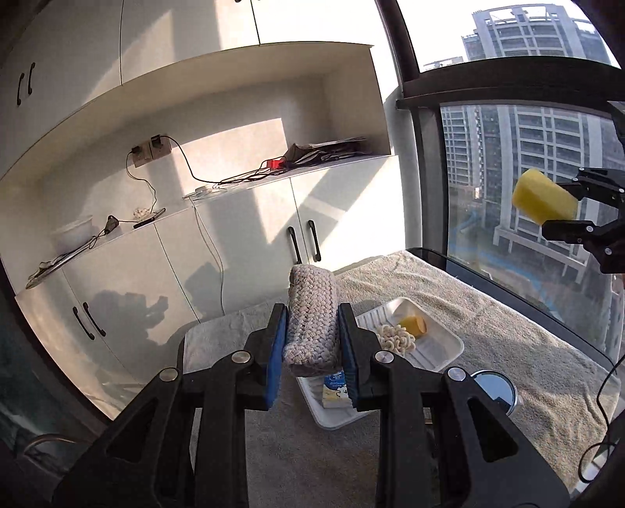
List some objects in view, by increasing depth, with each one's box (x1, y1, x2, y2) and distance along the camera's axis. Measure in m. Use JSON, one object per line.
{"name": "white braided rope", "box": [283, 264, 340, 377], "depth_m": 0.095}
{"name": "white plastic tray", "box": [296, 297, 464, 430], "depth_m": 0.370}
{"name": "wall socket", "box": [132, 135, 171, 168], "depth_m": 0.762}

